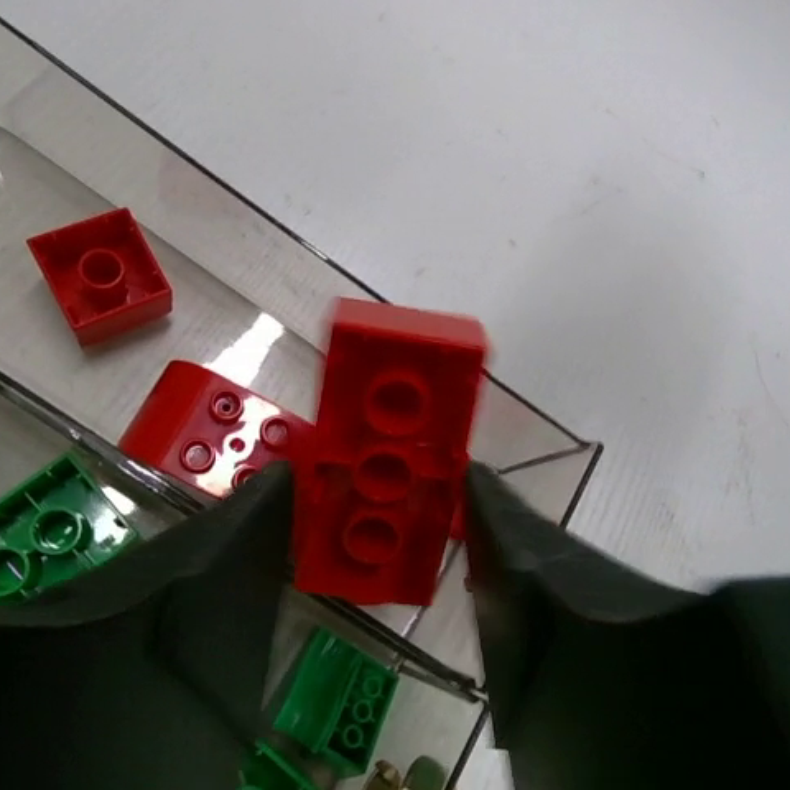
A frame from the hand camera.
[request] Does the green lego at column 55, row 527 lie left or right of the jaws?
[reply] left
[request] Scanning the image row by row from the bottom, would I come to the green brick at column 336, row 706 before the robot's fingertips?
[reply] yes
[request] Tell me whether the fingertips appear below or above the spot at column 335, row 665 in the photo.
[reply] above
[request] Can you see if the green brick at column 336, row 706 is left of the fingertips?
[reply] yes
